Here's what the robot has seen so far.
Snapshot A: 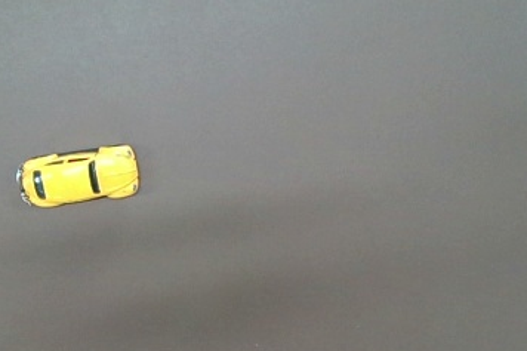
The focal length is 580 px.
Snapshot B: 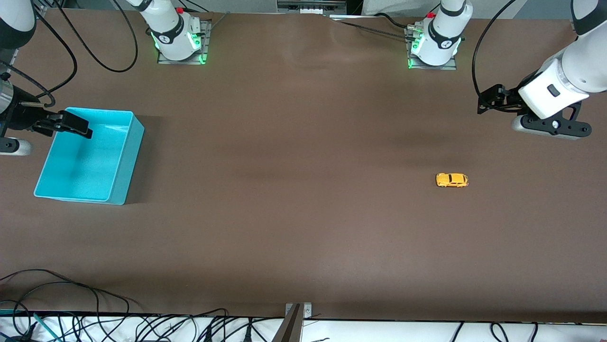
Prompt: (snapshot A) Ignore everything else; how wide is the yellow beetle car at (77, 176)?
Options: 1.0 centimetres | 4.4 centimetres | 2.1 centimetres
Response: 4.4 centimetres

